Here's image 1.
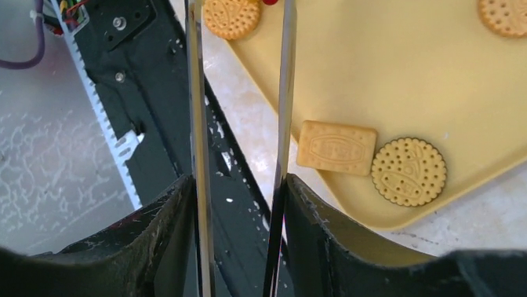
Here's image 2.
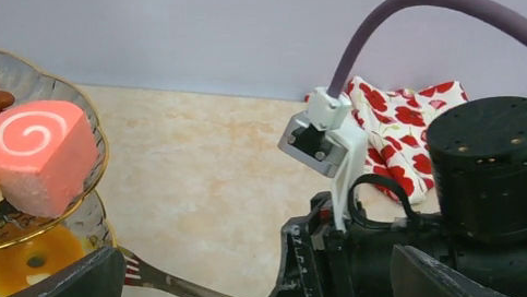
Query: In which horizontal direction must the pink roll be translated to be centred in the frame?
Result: Right.
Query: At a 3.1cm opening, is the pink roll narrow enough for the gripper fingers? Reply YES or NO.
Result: NO.
